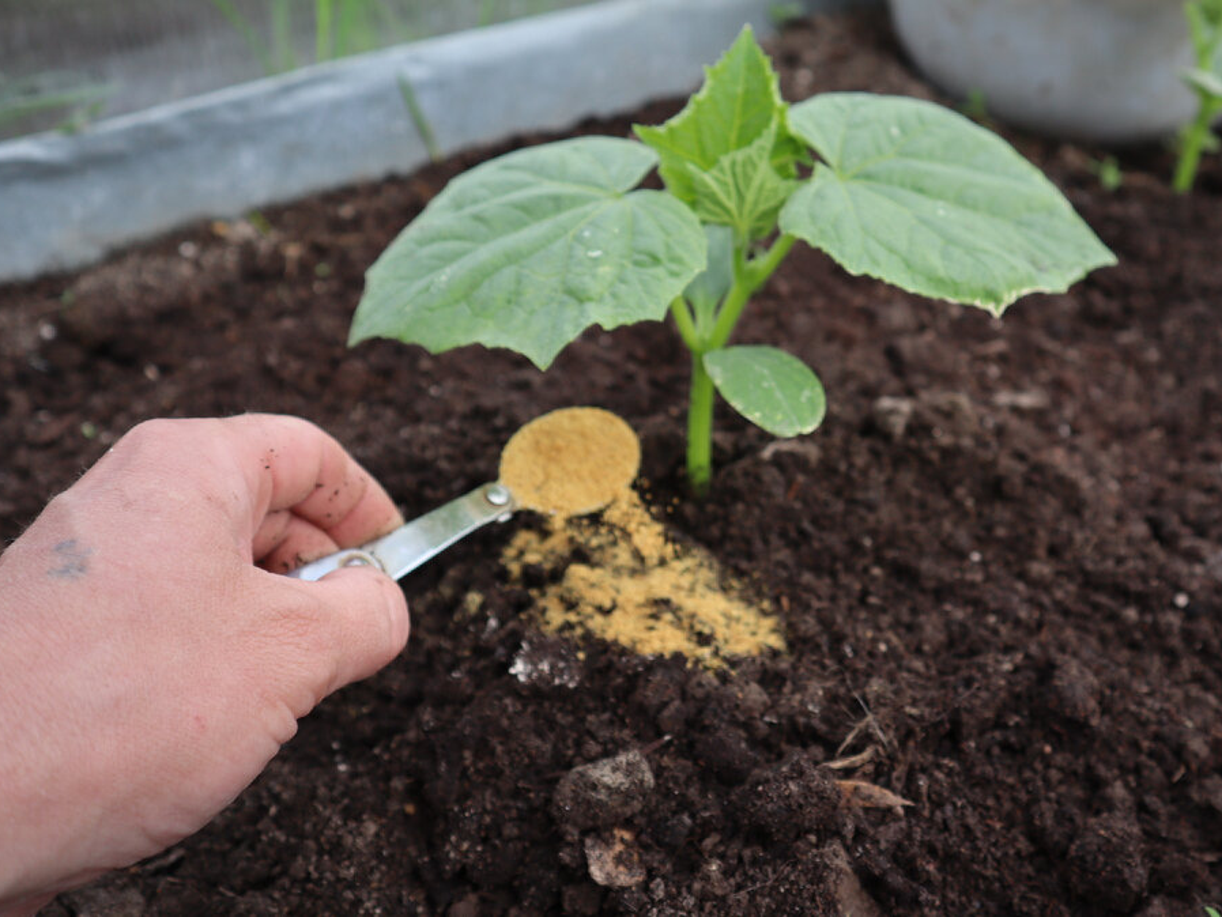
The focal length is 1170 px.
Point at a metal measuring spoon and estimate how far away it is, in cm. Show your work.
Position in the image: (513, 490)
Edge pixels: (287, 574), (634, 434)
Apparent size = √((634 - 287)² + (574 - 434)²) = 374 px
Actual size ≈ 9.7 cm
Distance from the camera = focal length × actual size / apparent size = 1170 × 9.7 / 374 = 30.3 cm
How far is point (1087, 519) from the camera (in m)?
0.326
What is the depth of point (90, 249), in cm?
38.9
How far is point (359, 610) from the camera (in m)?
0.231
